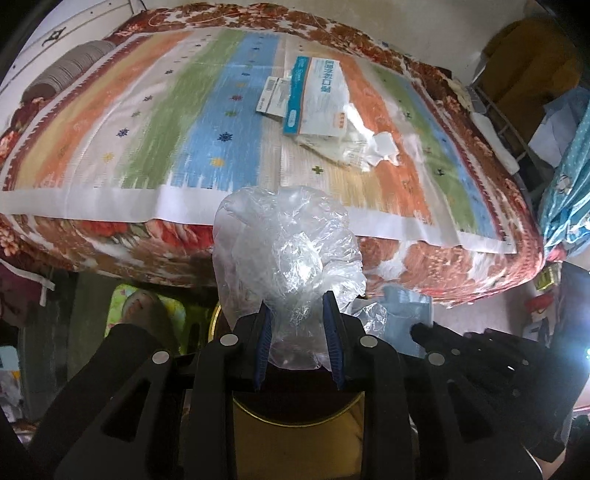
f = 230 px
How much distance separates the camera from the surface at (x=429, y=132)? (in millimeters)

543

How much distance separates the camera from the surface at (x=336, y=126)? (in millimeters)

300

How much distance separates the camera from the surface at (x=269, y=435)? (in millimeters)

253

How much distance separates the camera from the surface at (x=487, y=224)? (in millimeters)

434

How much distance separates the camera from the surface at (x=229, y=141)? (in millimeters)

306

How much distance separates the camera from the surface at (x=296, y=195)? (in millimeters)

141

